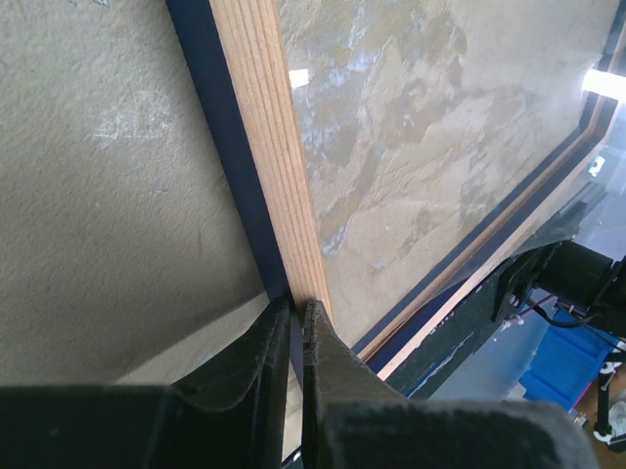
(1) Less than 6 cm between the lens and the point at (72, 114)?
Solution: no
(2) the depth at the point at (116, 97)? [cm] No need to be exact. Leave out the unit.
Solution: 9
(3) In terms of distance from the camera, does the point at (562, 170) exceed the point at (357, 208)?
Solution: yes
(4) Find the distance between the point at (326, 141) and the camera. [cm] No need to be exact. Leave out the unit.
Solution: 14
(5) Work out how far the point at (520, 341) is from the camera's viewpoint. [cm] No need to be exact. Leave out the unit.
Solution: 65
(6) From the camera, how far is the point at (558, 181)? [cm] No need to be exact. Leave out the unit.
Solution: 34
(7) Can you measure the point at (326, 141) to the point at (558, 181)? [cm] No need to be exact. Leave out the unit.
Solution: 28
